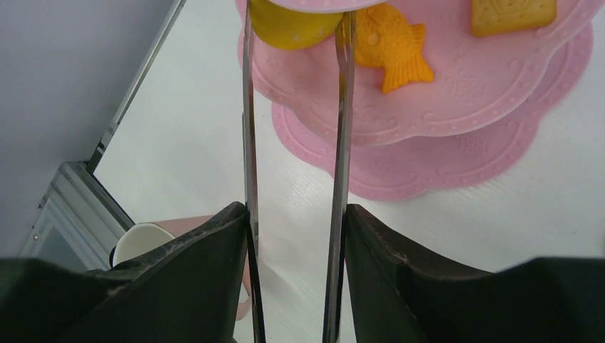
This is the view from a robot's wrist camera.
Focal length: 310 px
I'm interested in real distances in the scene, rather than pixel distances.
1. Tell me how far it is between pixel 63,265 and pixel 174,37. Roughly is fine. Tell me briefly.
Around 373 millimetres.
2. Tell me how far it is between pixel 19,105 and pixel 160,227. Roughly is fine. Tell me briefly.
Around 282 millimetres.
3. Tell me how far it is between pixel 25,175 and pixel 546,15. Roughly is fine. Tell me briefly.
Around 580 millimetres.
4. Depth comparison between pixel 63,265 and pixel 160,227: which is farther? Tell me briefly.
Pixel 63,265.
